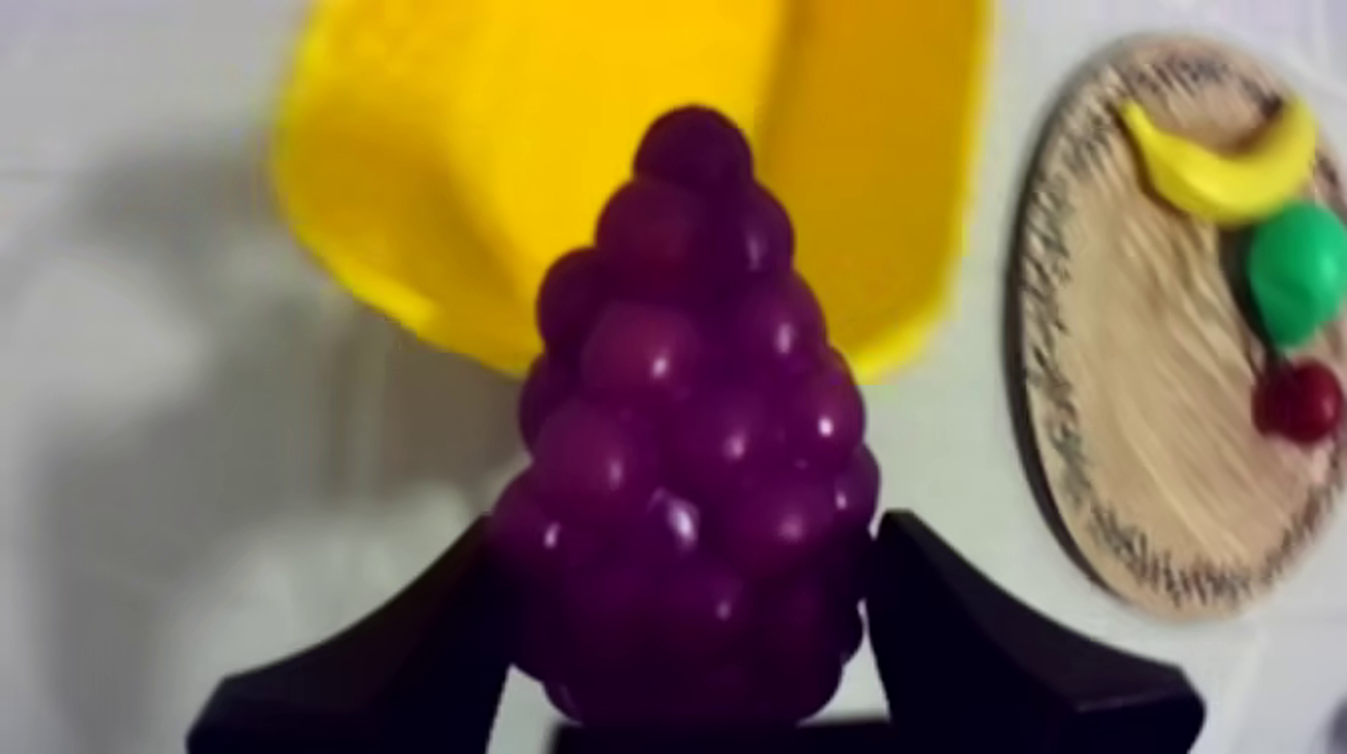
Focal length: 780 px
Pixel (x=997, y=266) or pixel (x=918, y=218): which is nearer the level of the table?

pixel (x=997, y=266)

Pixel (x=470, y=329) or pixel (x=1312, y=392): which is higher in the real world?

pixel (x=470, y=329)

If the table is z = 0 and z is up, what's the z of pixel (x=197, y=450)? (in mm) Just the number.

0

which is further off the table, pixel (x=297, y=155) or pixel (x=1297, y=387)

pixel (x=297, y=155)

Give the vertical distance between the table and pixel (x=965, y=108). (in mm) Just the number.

104

